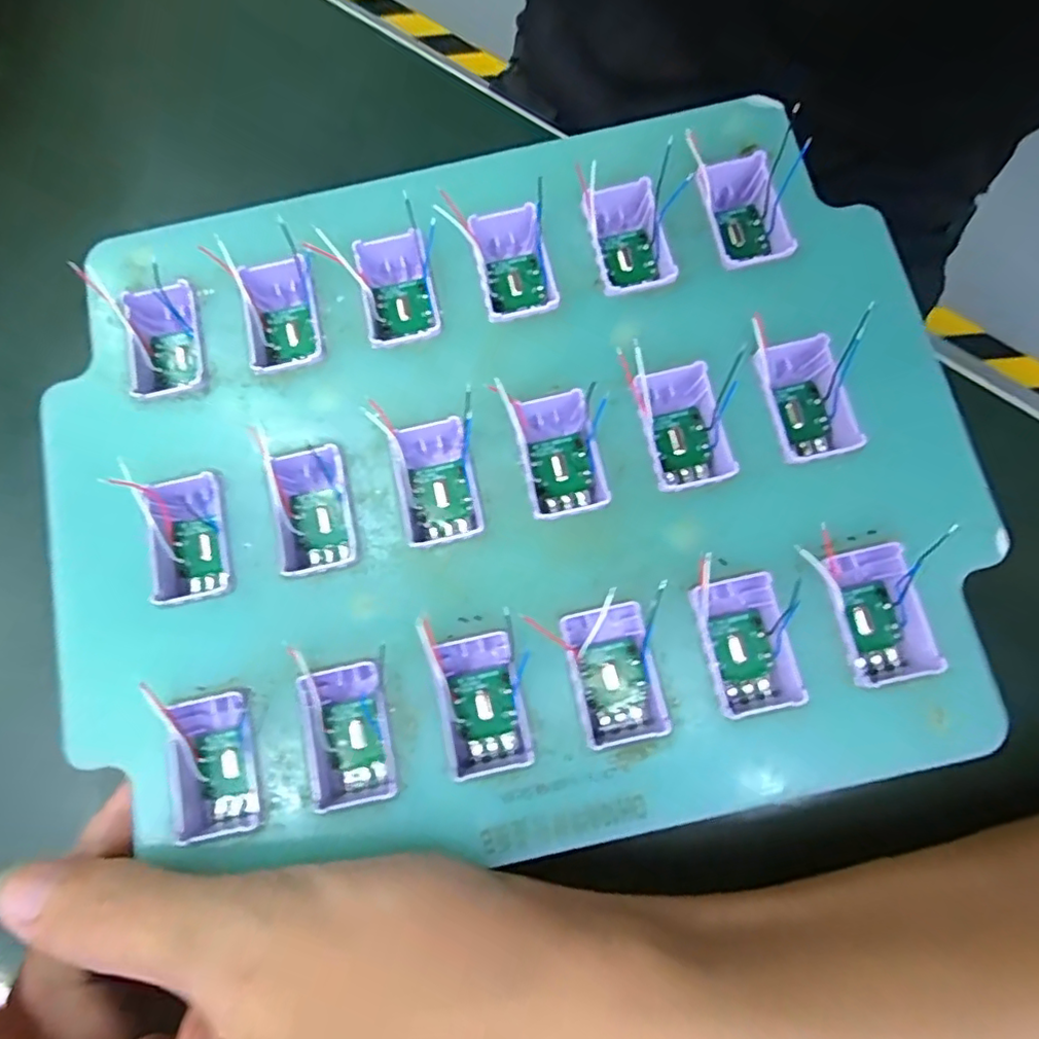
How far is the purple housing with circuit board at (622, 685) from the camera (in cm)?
14.1
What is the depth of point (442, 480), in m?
0.15
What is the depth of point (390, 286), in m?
0.16
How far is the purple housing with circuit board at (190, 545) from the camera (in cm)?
15.1
